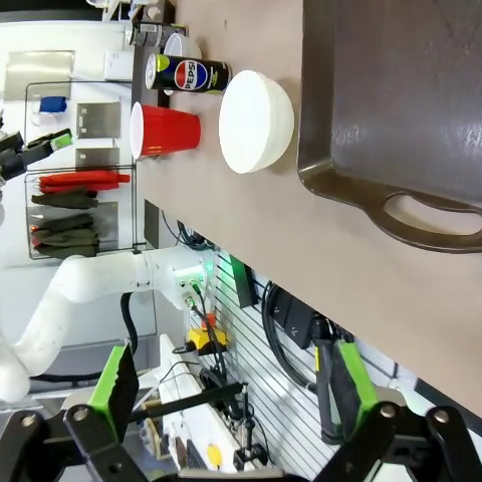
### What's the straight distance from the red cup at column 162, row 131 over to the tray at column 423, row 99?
Between the red cup at column 162, row 131 and the tray at column 423, row 99, the distance is 42.9 centimetres.

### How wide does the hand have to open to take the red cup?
To fit around the red cup, the fingers should spread 7.7 centimetres.

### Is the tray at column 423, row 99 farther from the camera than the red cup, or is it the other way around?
Between the tray at column 423, row 99 and the red cup, the one lying at greater depth is the red cup.

